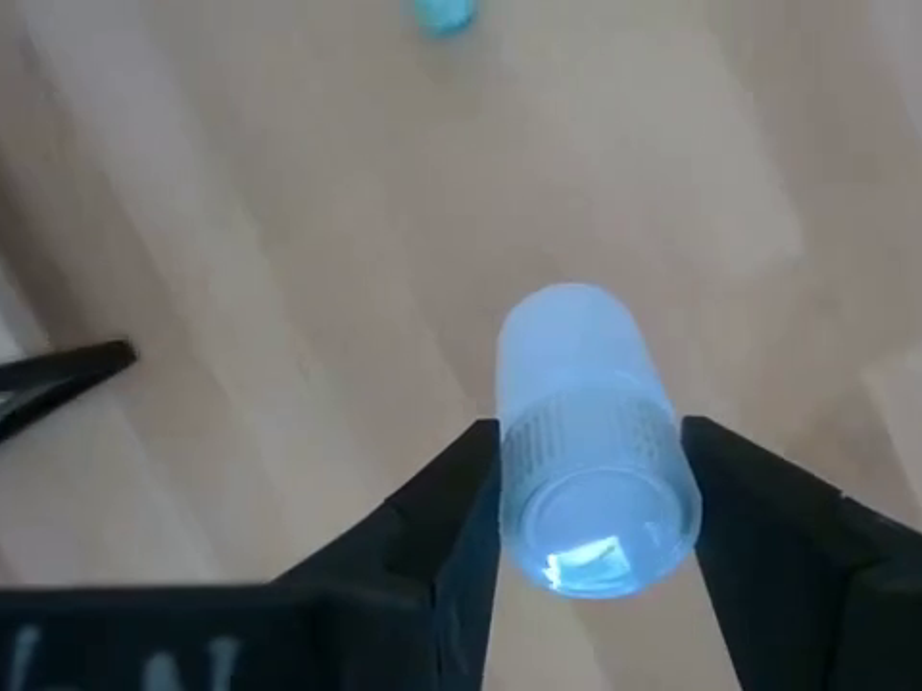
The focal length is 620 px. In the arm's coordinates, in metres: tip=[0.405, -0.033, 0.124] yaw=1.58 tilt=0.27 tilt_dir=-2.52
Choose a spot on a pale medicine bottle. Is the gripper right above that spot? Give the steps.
Pale medicine bottle: pixel (577, 442)
Going straight down, the gripper lands at: (594, 445)
Offset right in the image: about -0.001 m
Offset up in the image: about 0.005 m
Image right, in the arm's axes = (cos(yaw), sin(yaw)) = (cos(1.58), sin(1.58)) = (-0.009, 1.000)
Image up, in the arm's axes = (-sin(yaw), cos(yaw)) = (-1.000, -0.009)
Move = offset right * image right + offset up * image up = -0.001 * (-0.009, 1.000) + 0.005 * (-1.000, -0.009) = (-0.005, -0.001) m
Target = tip + move = (0.405, -0.033) + (-0.005, -0.001) = (0.400, -0.034) m
Length of the move = sqrt((-0.005)^2 + (-0.001)^2) = 0.005 m
Lined up (within 0.02 m)? 0.005 < 0.02, so yes
